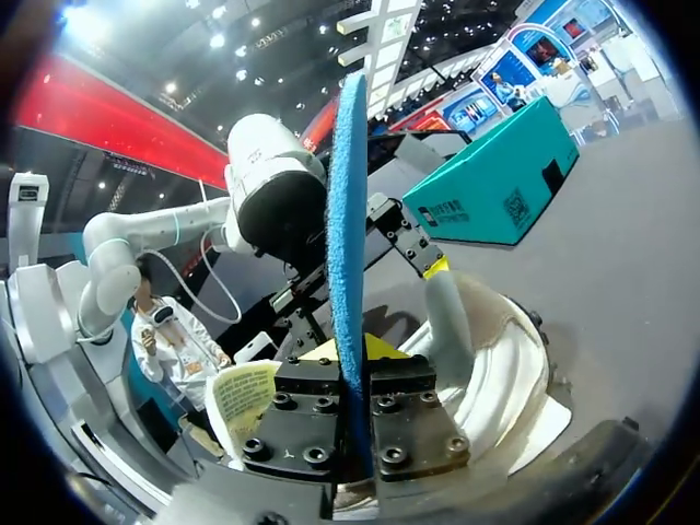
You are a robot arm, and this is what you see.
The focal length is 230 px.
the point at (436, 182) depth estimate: 0.36 metres.
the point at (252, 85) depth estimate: 4.00 metres.
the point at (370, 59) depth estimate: 4.93 metres.
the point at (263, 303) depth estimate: 2.57 metres.
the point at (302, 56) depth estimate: 4.00 metres.
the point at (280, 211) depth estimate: 0.15 metres.
